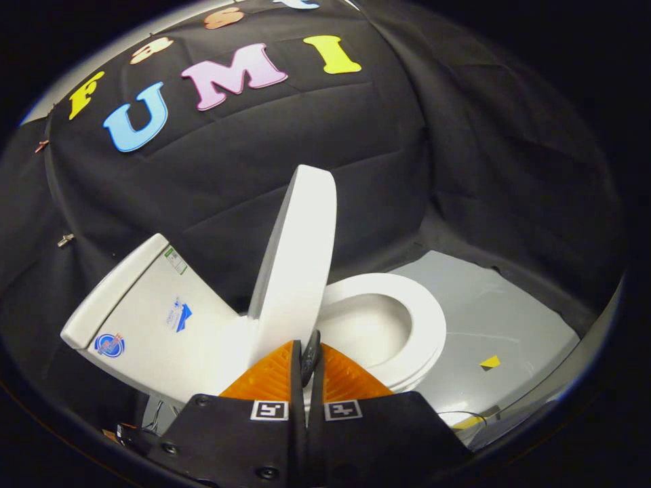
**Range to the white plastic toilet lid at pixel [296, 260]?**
Approximately 13.4 cm.

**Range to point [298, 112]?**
Approximately 65.6 cm.

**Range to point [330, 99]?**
Approximately 65.6 cm.

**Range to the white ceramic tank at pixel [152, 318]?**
Approximately 26.6 cm.

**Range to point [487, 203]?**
Approximately 69.9 cm.

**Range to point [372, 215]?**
Approximately 91.4 cm.

